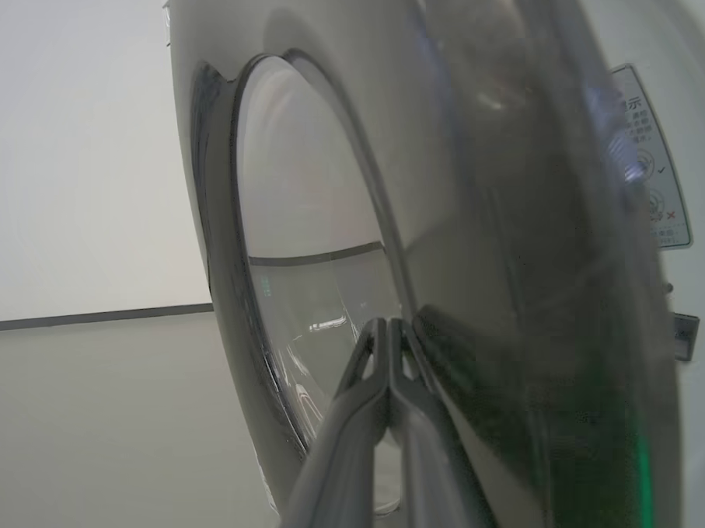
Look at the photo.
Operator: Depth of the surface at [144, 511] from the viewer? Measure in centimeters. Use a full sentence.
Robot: The camera sees the surface at [144, 511] at a depth of 65 cm.
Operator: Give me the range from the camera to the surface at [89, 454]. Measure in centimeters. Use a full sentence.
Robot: The depth of the surface at [89, 454] is 80 cm.
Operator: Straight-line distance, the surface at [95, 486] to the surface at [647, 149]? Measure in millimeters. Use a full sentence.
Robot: The vector from the surface at [95, 486] to the surface at [647, 149] has a length of 947 mm.
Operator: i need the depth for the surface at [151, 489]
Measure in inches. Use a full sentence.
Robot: The depth of the surface at [151, 489] is 27 in.
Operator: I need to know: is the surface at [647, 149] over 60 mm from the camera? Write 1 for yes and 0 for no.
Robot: 1
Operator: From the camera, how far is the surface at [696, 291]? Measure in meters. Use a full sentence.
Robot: The z-distance from the camera to the surface at [696, 291] is 0.13 m.
